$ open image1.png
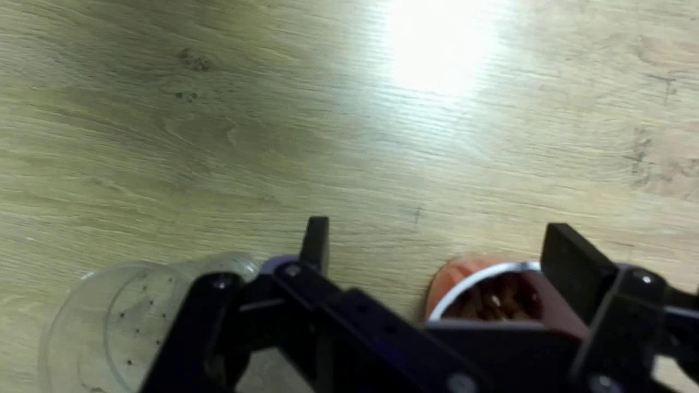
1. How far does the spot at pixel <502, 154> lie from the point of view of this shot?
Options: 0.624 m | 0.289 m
0.289 m
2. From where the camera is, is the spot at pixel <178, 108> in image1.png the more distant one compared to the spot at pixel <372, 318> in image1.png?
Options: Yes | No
Yes
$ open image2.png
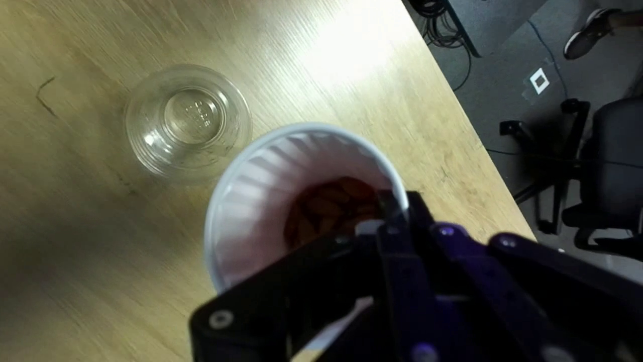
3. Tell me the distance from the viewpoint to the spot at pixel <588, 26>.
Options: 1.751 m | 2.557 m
1.751 m
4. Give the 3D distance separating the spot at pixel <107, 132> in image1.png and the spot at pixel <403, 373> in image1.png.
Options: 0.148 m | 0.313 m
0.313 m
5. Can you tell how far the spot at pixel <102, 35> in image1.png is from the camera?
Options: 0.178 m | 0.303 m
0.303 m
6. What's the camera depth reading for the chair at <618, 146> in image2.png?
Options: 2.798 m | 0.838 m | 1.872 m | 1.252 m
1.252 m
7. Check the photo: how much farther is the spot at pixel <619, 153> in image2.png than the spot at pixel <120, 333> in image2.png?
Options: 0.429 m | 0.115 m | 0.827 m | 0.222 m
0.827 m
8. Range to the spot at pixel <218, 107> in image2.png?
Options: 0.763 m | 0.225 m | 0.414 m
0.414 m
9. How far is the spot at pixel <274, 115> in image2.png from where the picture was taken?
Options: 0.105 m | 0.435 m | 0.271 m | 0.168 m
0.435 m
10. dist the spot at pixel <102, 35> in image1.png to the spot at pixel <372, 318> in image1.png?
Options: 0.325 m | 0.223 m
0.325 m
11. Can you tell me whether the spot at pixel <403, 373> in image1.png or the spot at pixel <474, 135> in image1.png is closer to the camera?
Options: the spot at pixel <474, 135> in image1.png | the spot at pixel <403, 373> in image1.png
the spot at pixel <403, 373> in image1.png
